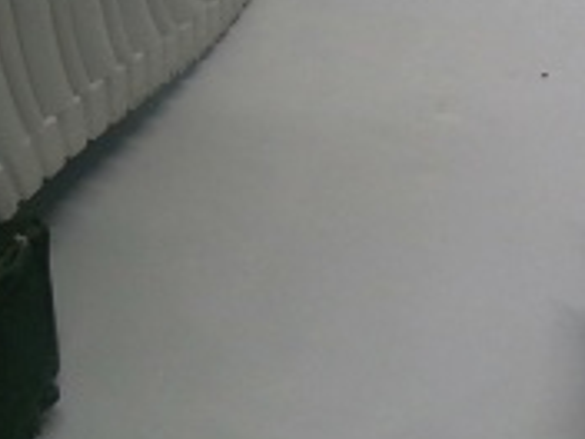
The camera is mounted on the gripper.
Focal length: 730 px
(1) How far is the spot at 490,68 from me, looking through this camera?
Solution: About 0.141 m.
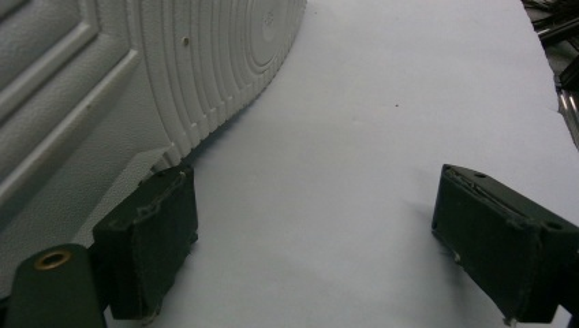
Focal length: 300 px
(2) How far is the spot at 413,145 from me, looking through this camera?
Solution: About 0.126 m.
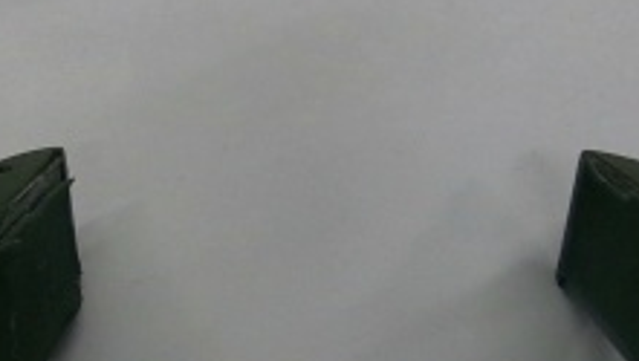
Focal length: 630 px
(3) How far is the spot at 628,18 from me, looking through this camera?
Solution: About 0.138 m.
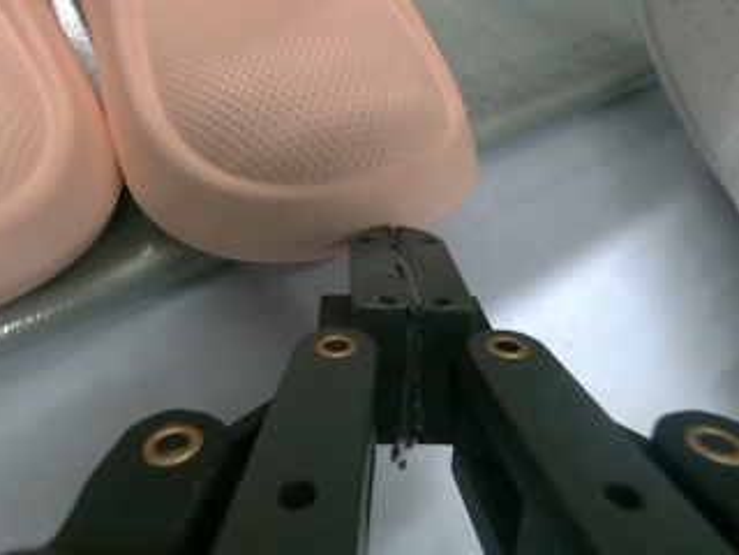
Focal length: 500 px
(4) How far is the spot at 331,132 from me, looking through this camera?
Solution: About 0.112 m.
